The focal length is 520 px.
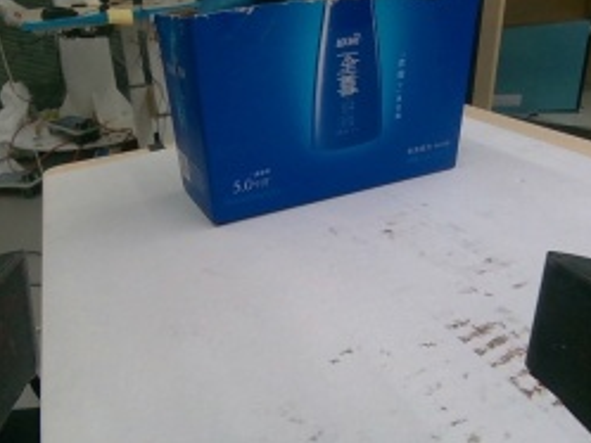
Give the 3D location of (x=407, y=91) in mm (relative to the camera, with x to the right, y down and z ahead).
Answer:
(93, -110, 456)

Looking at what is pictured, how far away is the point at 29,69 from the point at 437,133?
3.149 metres

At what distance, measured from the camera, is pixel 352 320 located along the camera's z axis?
1.026 feet

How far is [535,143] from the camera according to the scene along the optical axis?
57.7cm

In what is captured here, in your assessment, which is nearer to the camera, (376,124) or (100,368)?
(100,368)

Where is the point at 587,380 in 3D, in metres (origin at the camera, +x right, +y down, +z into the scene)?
(0.042, 0.023, 0.079)

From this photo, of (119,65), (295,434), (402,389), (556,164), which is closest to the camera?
(295,434)

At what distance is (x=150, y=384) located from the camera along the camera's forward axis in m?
0.266

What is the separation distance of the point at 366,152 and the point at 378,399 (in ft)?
0.840

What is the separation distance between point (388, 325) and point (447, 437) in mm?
81

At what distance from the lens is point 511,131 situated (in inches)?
24.18

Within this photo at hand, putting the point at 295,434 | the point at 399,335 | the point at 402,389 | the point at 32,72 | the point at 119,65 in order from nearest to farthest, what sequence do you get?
the point at 295,434 → the point at 402,389 → the point at 399,335 → the point at 119,65 → the point at 32,72

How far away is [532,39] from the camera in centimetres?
267.7

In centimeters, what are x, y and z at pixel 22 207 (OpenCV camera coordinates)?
(-124.3, -6.7, 222.1)

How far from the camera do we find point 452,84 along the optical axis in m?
0.474

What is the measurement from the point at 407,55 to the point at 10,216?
214.6 cm

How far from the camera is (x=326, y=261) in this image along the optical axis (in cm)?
37.3

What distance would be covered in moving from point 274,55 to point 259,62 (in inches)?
0.48

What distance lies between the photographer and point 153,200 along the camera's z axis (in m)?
0.491

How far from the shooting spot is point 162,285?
13.87 inches

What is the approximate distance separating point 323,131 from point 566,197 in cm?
20.5

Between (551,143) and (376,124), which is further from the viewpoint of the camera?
(551,143)

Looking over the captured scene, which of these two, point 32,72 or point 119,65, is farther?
point 32,72
